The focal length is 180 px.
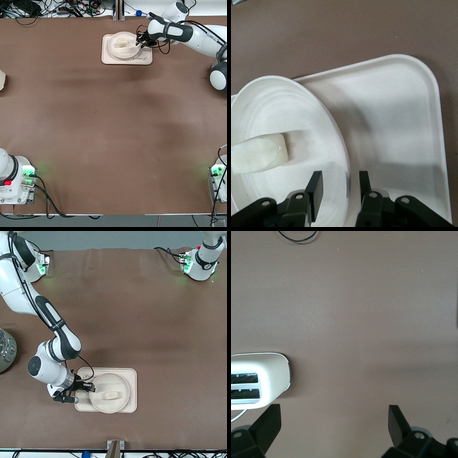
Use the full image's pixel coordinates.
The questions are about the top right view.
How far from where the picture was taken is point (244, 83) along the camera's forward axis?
0.891ft

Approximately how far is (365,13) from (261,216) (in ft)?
0.584

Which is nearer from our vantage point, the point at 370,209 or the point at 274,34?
the point at 370,209

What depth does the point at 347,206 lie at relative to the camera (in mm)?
177

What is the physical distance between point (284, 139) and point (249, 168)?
0.145 feet

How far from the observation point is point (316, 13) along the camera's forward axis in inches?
7.85

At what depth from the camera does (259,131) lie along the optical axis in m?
0.246

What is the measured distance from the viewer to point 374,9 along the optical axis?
16.6cm

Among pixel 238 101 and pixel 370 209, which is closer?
pixel 370 209

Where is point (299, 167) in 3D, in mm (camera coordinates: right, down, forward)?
(-54, 64, 219)

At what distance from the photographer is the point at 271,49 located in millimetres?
239

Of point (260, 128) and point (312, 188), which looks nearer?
point (312, 188)

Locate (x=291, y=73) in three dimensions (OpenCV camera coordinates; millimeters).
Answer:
(-64, -48, 223)

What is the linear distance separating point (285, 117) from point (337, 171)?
9.1 cm

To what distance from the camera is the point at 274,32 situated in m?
0.234

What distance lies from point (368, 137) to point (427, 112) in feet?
0.190

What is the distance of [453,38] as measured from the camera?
0.443 feet

